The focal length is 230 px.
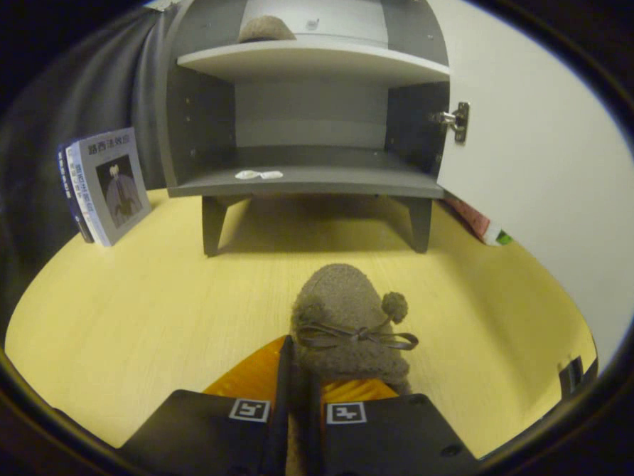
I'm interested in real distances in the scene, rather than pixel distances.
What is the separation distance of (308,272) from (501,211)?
0.816 feet

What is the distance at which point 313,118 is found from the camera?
45.8 centimetres

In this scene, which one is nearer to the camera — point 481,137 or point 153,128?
point 481,137

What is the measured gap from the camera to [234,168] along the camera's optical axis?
1.005ft

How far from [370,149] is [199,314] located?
0.50 metres

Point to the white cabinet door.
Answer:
[536,169]

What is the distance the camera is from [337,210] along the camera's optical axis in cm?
47.1

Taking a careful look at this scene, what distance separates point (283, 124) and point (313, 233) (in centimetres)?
29.9

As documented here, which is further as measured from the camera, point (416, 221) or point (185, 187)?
point (416, 221)

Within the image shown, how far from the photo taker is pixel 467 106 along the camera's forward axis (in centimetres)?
17.9

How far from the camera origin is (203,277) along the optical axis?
0.939 ft

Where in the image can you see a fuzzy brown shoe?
(347,319)

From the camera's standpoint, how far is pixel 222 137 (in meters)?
0.37

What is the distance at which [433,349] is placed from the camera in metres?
0.20

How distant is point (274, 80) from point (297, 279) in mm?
454

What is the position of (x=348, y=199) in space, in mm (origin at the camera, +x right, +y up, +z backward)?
(73, 102, -527)

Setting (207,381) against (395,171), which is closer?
(207,381)

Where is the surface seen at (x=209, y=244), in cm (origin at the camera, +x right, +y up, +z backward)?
(-16.1, -0.9, -32.3)

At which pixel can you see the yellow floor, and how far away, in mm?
[138,311], 218 mm

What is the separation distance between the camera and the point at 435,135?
285 mm

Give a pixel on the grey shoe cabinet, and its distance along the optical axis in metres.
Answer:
(308,180), 0.257 metres
